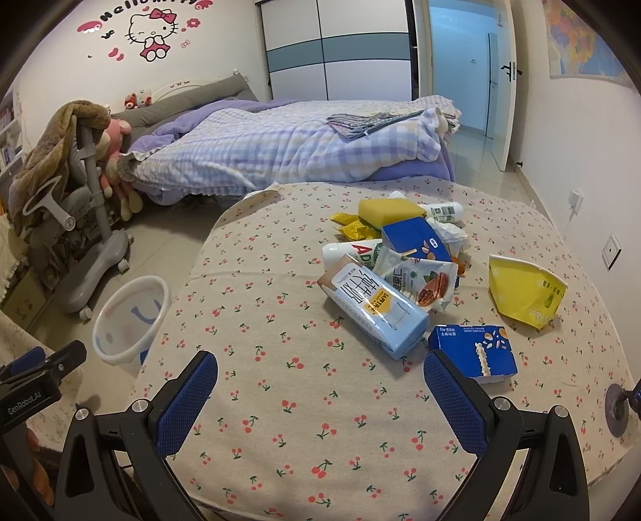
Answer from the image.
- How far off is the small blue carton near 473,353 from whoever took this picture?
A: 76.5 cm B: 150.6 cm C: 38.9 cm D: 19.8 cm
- D
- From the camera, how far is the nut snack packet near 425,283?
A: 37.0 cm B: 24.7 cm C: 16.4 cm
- B
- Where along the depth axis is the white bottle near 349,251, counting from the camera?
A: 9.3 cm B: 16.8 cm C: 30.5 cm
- C
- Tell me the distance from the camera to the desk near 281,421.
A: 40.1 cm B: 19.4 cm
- B
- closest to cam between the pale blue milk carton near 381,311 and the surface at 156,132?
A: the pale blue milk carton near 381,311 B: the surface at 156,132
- A
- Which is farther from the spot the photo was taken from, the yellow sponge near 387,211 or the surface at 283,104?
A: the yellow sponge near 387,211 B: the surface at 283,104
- B
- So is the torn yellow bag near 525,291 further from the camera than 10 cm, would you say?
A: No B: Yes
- B
